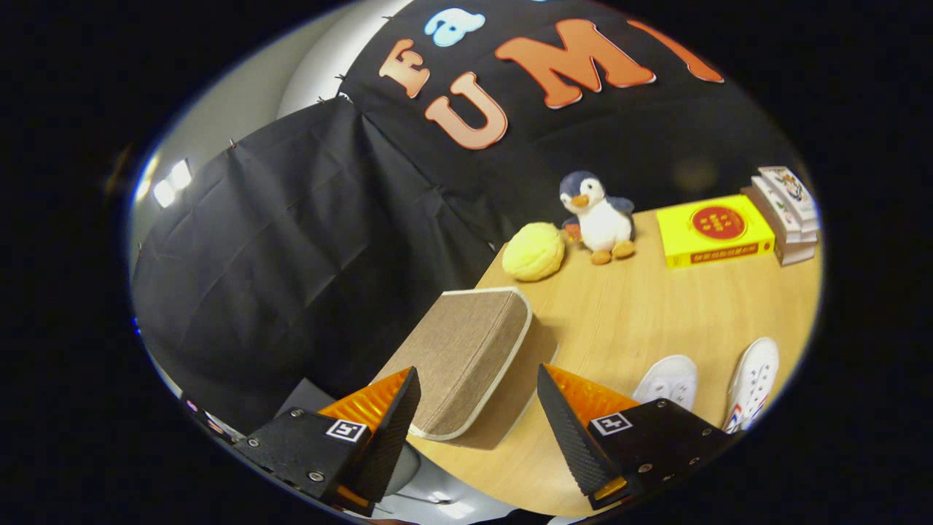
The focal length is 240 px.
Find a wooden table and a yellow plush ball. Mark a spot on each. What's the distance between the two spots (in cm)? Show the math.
Wooden table: at (656, 321), depth ≈ 30.4 cm
Yellow plush ball: at (533, 251), depth ≈ 55.3 cm
Difference in the image plane ≈ 21.8 cm
Depth difference = 55.3 − 30.4 = 24.9 cm
Total distance = √(difference in the image plane² + depth difference²) = √(21.8² + 24.9²) = 33.1 cm
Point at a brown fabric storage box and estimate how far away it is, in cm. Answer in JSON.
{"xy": [466, 358], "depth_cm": 28.0}
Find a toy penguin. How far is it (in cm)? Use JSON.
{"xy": [598, 217], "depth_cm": 46.5}
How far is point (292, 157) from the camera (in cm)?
77.5
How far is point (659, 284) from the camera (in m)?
0.350
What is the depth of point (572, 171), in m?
0.663
